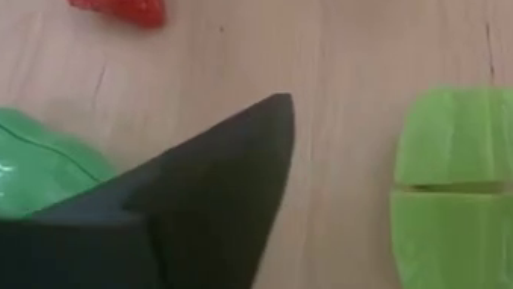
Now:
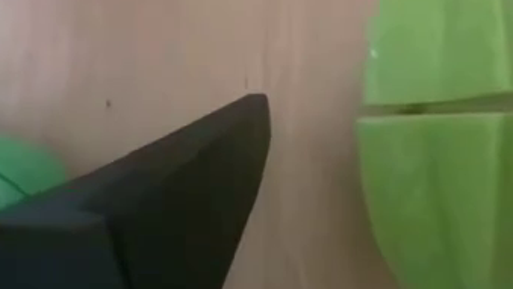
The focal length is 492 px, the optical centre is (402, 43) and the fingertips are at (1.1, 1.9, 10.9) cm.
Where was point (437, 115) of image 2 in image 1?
[446, 193]
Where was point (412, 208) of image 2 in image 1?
[425, 258]
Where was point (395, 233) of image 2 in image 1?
[412, 276]
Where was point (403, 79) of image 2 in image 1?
[422, 167]
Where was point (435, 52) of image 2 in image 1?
[444, 149]
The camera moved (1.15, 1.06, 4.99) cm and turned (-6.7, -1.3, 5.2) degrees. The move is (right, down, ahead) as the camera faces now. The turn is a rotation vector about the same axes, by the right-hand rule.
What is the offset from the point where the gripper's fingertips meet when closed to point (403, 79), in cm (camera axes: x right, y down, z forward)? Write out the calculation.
Match in image 1: (422, 167)
Lens distortion: small
With the camera's turn undone = (422, 167) rotated by (6.7, 1.3, -5.2) degrees = (441, 105)
Parallax in x = 441 - 403 = 38 px
Pixels from centre = 441 - 402 = 39 px
Depth = (focal length × move right - pixels from centre × move ahead) / parallax = (492 × 1.15 - 39 × 4.99) / 38 = (565.8 - 194.61) / 38 = 371.19 / 38 = 9.8 cm
Right of the camera = (x - centre x) × depth / focal length = (403 - 402) × 9.8 / 492 = 0.0 cm
Down from the camera = (y - centre y) × depth / focal length = (79 - 43) × 9.8 / 492 = 0.7 cm
From the fingertips = (right, down, depth) - fingertips = (0.0, 0.7, 9.8) - (1.1, 1.9, 10.9) = (-1.1, -1.2, -1.1) cm
If I closed now, would that point be between the fingertips? maybe
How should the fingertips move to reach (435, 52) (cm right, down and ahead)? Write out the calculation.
Match in image 1: (444, 149)
Lens distortion: small
With the camera's turn undone = (444, 149) rotated by (6.7, 1.3, -5.2) degrees = (461, 86)
Parallax in y = 86 - 52 = 34 px
Pixels from centre = 86 - 43 = 43 px
Depth = (focal length × move down - pixels from centre × move ahead) / parallax = (492 × 1.06 - 43 × 4.99) / 34 = (521.52 - 214.57) / 34 = 306.95 / 34 = 9.0 cm
Right of the camera = (x - centre x) × depth / focal length = (435 - 402) × 9.0 / 492 = 0.6 cm
Down from the camera = (y - centre y) × depth / focal length = (52 - 43) × 9.0 / 492 = 0.2 cm
From the fingertips = (right, down, depth) - fingertips = (0.6, 0.2, 9.0) - (1.1, 1.9, 10.9) = (-0.5, -1.7, -1.9) cm
If I closed now, would that point be between the fingertips? no
